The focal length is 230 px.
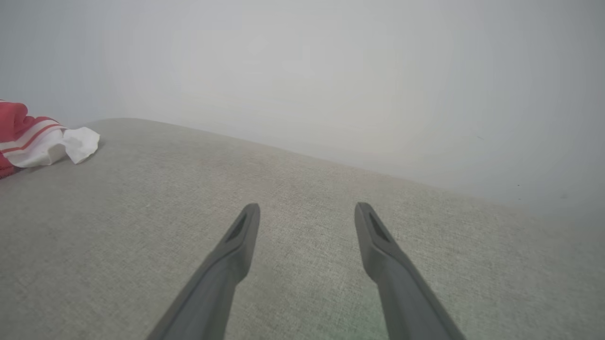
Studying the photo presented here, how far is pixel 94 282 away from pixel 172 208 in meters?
0.080

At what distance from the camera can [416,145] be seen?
15.89 inches

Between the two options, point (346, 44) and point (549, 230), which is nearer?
point (549, 230)

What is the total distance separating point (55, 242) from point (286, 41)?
16.21 inches

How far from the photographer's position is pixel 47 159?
11.22 inches

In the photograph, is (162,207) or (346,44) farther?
(346,44)

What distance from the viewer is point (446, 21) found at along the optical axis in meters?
0.317

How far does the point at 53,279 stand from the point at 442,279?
0.275 meters

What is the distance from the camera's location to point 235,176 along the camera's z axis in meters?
0.270

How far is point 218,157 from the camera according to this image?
1.028ft

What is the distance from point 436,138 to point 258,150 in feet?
0.962

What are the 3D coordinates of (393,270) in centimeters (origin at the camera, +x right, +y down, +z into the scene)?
(2.8, 3.1, 7.0)

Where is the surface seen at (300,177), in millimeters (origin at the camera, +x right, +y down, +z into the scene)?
(-1, 11, 275)

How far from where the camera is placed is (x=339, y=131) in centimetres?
45.0

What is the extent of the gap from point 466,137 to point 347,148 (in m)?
0.196

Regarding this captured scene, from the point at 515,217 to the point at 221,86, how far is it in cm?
53.9

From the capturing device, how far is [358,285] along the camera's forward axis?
15.8 centimetres

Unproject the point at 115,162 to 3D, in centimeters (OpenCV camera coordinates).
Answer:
(-23.9, -0.8, 29.6)

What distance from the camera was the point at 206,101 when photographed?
0.552m

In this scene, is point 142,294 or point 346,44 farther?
point 346,44

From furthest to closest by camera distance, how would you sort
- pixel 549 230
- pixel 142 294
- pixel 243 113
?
pixel 243 113, pixel 549 230, pixel 142 294

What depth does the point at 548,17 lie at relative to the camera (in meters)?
0.271

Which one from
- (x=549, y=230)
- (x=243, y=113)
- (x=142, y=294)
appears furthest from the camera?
(x=243, y=113)
